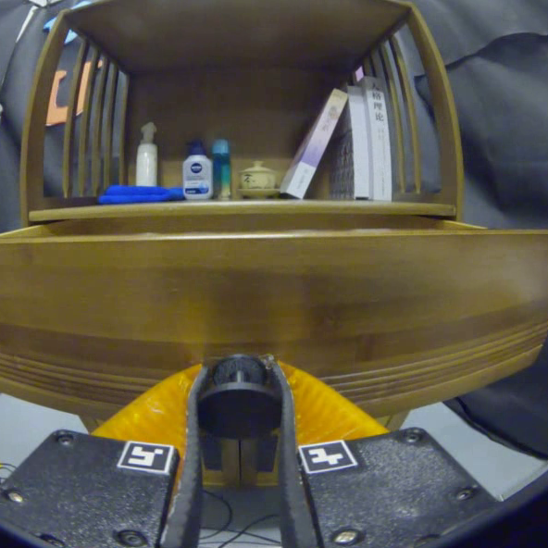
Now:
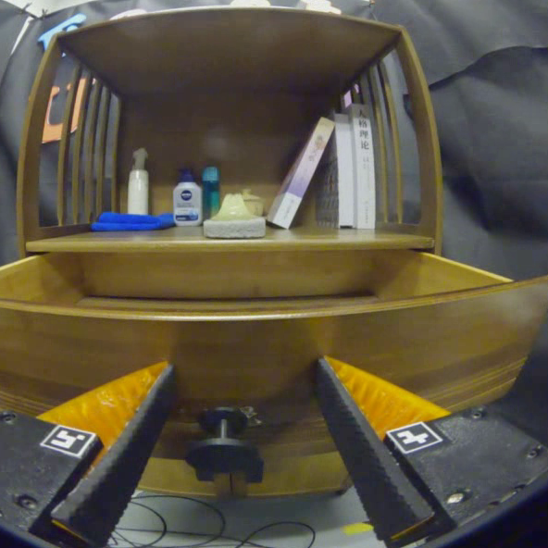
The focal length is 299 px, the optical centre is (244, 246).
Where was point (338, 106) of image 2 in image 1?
[350, 80]
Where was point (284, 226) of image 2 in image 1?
[298, 196]
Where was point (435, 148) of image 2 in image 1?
[453, 121]
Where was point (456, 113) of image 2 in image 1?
[469, 95]
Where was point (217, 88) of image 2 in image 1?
[226, 63]
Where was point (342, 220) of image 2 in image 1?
[357, 192]
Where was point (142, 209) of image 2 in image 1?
[150, 182]
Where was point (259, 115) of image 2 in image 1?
[270, 89]
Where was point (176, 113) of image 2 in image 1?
[185, 88]
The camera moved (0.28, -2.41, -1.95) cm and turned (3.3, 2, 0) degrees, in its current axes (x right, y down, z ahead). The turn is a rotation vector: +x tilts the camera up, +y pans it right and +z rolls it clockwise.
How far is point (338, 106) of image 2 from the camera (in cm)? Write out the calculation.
Match in image 1: (350, 80)
Lens distortion: too large to triangulate
Estimated depth ≈ 63.1 cm
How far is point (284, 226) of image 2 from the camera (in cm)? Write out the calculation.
Match in image 1: (298, 196)
Lens distortion: too large to triangulate
Estimated depth ≈ 51.1 cm
